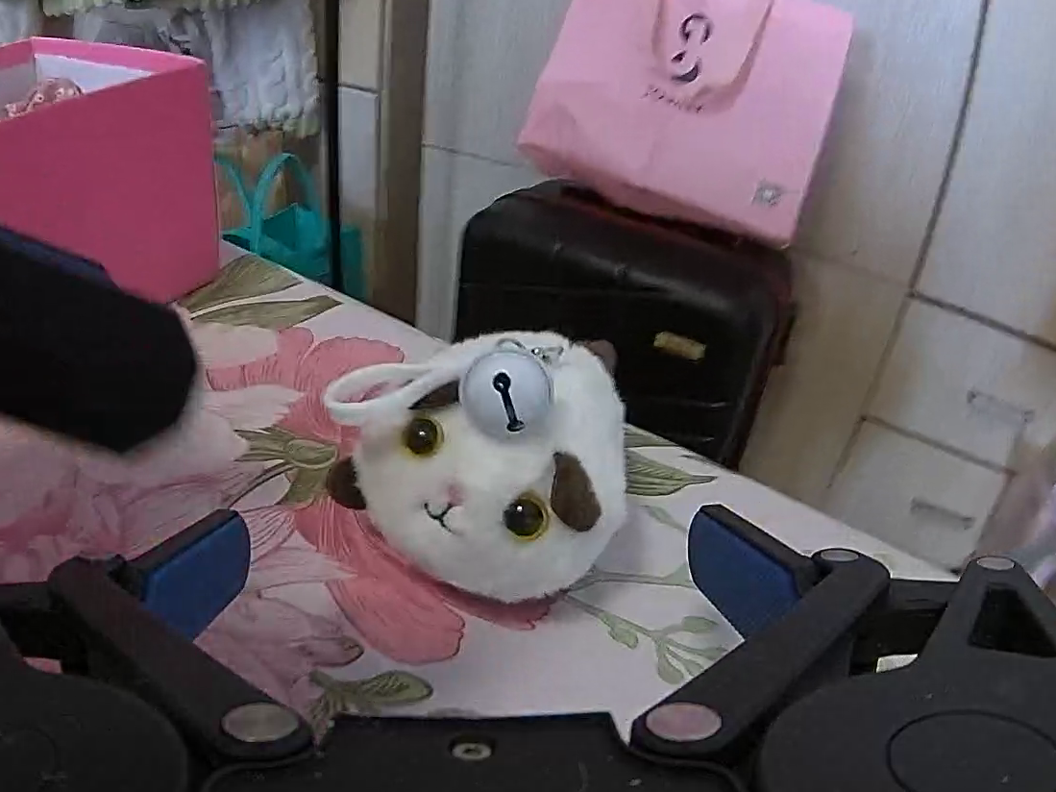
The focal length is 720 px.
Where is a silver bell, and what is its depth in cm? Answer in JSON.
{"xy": [506, 389], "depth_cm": 15.6}
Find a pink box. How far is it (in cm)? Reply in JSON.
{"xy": [73, 174], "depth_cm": 24.6}
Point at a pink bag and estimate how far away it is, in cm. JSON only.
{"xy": [689, 116], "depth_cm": 66.8}
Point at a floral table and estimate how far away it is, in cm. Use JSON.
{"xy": [8, 520], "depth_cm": 20.0}
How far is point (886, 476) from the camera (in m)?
0.856
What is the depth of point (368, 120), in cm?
118.0
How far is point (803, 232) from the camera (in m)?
0.781
